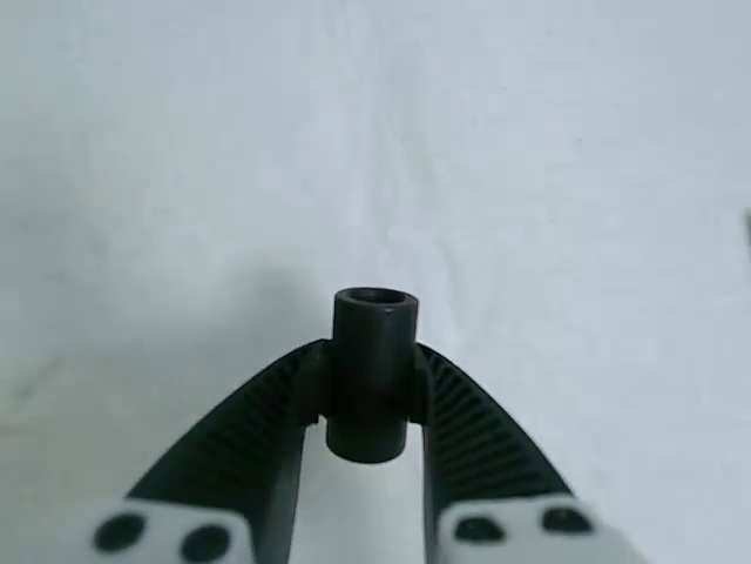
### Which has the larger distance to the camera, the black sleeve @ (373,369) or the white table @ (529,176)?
The white table

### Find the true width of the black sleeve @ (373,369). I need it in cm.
2.0 cm

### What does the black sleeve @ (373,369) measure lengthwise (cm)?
4.4 cm

